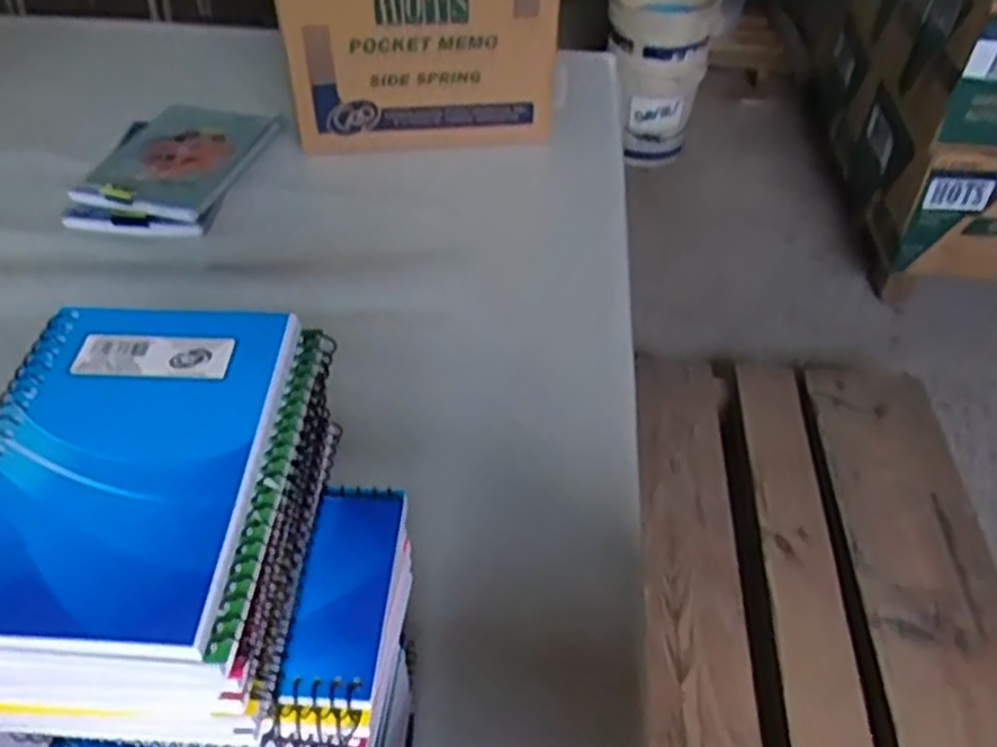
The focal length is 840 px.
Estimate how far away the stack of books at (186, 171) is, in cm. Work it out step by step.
Edge pixels: (63, 221), (280, 117)
Actual size: about 27.7 cm
Apparent size = sqrt((280 - 63)^2 + (221 - 117)^2) = 241 px
Depth = focal length * actual size / apparent size = 840 * 27.7 / 241 = 96.5 cm
